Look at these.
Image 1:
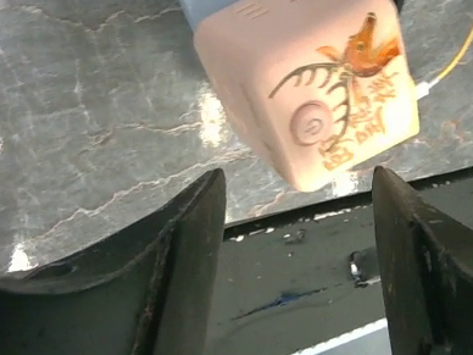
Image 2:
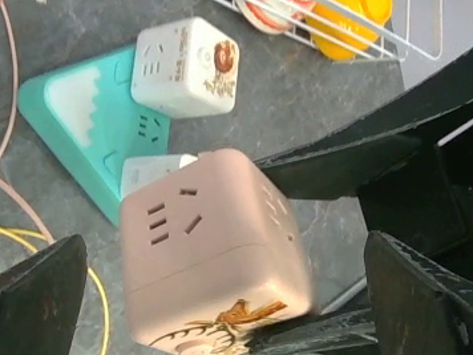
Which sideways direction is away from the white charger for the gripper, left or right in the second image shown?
right
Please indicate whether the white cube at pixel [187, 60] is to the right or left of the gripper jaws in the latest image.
left
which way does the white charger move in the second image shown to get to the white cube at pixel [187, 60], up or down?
up
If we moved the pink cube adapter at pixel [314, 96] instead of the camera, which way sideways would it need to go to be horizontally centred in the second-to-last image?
left
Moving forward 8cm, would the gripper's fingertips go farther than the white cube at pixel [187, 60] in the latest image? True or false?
false
